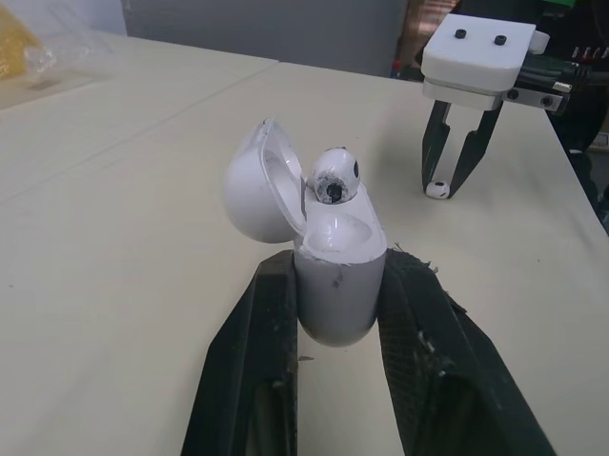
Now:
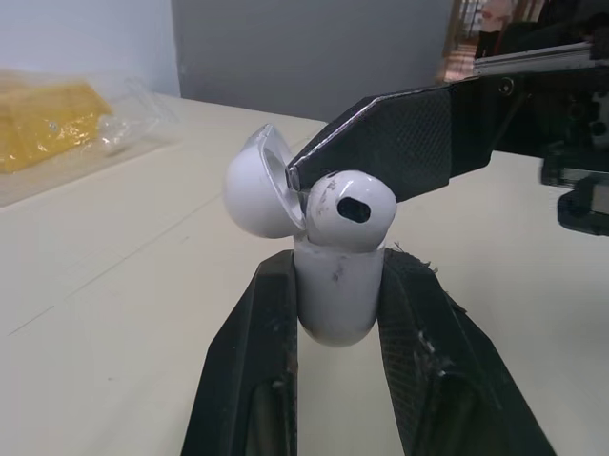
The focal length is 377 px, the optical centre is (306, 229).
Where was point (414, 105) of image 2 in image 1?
moved
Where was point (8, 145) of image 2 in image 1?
out of view
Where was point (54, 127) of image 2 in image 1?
out of view
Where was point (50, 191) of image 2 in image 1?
out of view
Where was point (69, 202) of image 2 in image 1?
out of view
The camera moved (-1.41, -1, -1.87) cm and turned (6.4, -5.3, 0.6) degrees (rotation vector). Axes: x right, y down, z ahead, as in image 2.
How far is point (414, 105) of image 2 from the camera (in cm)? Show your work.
Match in image 1: it moved, so can't triangulate
Estimated depth ~ 8.9 cm
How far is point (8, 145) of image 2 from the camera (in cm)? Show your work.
Match in image 1: out of view, so can't triangulate
Estimated depth ~ 37.5 cm
